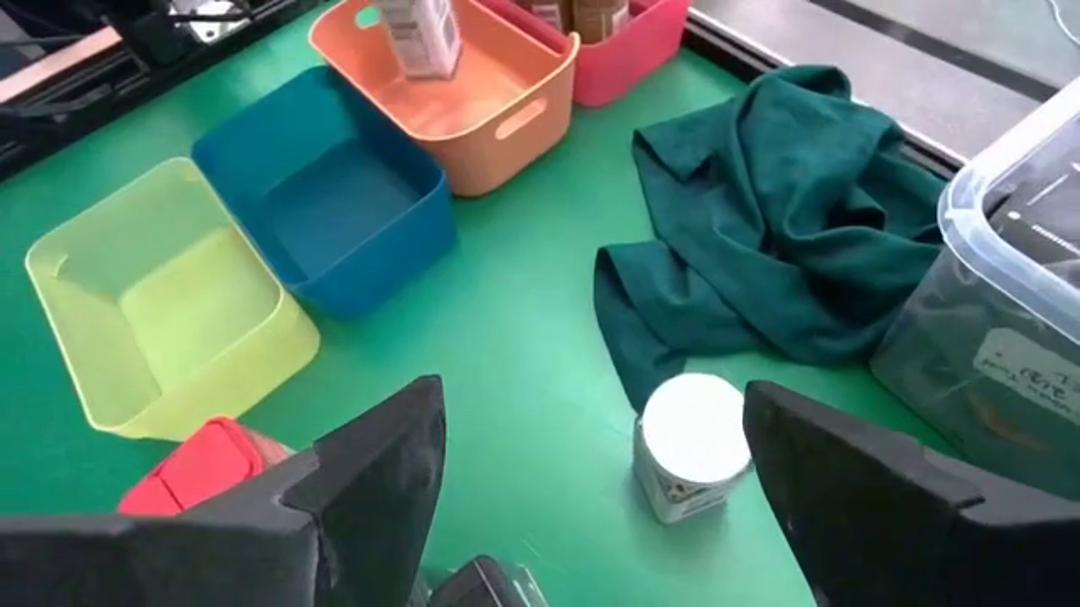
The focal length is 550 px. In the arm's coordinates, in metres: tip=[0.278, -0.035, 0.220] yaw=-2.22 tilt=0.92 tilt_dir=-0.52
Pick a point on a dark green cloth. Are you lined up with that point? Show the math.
Dark green cloth: pixel (760, 221)
Going straight down, the gripper lands at: (627, 553)
Error right in the image: about 0.096 m
Error up in the image: about 0.182 m
Image right, in the arm's axes = (cos(yaw), sin(yaw)) = (cos(-2.22), sin(-2.22)) = (-0.605, -0.797)
Image up, in the arm's axes = (-sin(yaw), cos(yaw)) = (0.797, -0.605)
Move = error right * image right + error up * image up = 0.096 * (-0.605, -0.797) + 0.182 * (0.797, -0.605) = (0.087, -0.187) m
Goal = tip + move = (0.278, -0.035) + (0.087, -0.187) = (0.365, -0.222) m
Length of the move = sqrt(0.087^2 + (-0.187)^2) = 0.206 m
Lined up (within 0.02 m)? 0.206 >= 0.02, so no
